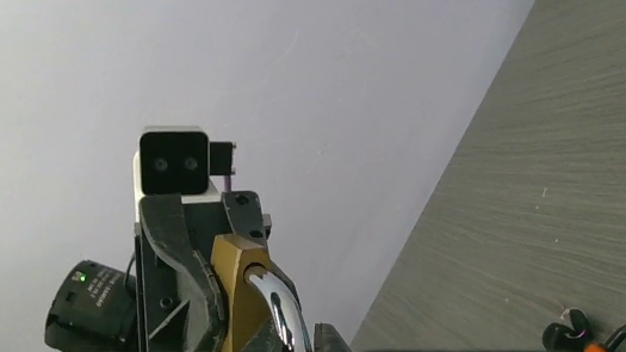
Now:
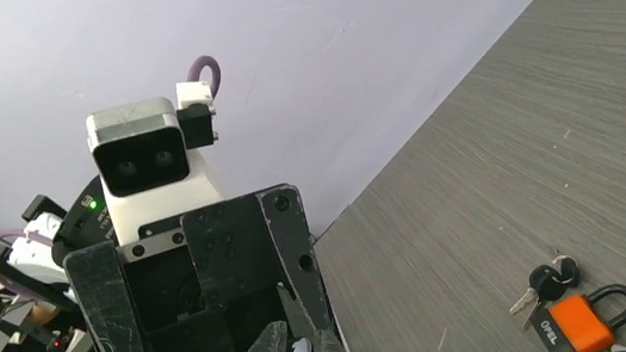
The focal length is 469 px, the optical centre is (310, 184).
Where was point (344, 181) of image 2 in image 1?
[359, 299]
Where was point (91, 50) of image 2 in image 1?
[99, 210]
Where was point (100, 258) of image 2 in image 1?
moved
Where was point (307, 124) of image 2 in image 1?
[309, 247]
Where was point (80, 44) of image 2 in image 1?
[89, 206]
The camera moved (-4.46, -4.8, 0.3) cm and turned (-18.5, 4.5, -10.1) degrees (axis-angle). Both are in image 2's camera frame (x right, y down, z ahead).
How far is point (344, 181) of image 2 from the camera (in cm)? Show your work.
Same point in image 1: (359, 299)
Lens distortion: small
With the camera's turn undone = (359, 299) rotated by (18.5, -4.5, 10.1) degrees = (314, 149)
Parallax in y = 149 − 181 = -32 px
Pixels from centre = 149 − 184 = -35 px
Depth = (focal length × move down − pixels from centre × move ahead) ÷ parallax = (469 × (-4.8) − (-35) × 0.3) ÷ (-32) = (-2251.2 − (-10.5)) ÷ (-32) = -2240.7 ÷ (-32) = 70.0 cm
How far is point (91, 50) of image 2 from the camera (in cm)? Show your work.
Same point in image 1: (99, 210)
Lens distortion: small
With the camera's turn undone = (99, 210) rotated by (18.5, -4.5, 10.1) degrees = (54, 9)
Parallax in y = 9 − 50 = -41 px
Pixels from centre = 9 − 184 = -175 px
Depth = (focal length × move down − pixels from centre × move ahead) ÷ parallax = (469 × (-4.8) − (-175) × 0.3) ÷ (-41) = (-2251.2 − (-52.5)) ÷ (-41) = -2198.7 ÷ (-41) = 53.6 cm
